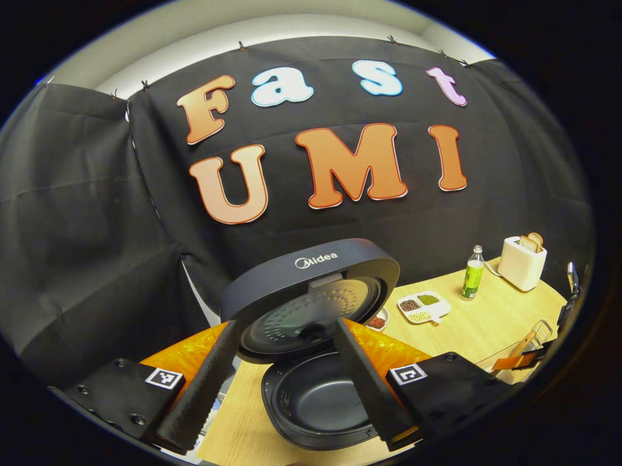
what depth is the point at <279, 296> at
Roughly is fine. Reply in plain English.

162 mm or so.

What distance separates the point at <353, 93> from the camera? Roughly is fine. Reply in plain English.

About 578 mm.

I'd like the distance from the camera to the point at <237, 86>. Roughly is fine. Reply in plain English.

Approximately 598 mm.

So how far is the point at <237, 86> from the point at <127, 273>? Roughly is fine. Reply in plain English.

About 925 mm.

